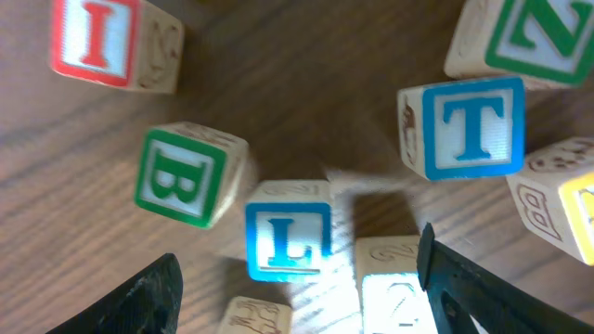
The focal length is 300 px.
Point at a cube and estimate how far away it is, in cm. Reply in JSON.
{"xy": [288, 207], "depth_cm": 10.2}
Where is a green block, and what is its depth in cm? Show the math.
Location: (182, 162)
Opposite edges: (170, 217), (188, 137)
Size in the image = √((188 - 170)² + (217 - 137)²) = 82 px
True size ≈ 2.9 cm
Distance from the camera = focal length · true size / size in the image = 300 · 2.9 / 82 = 10.6 cm
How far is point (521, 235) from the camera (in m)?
0.127
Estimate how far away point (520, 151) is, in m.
0.091
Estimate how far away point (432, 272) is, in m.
0.085
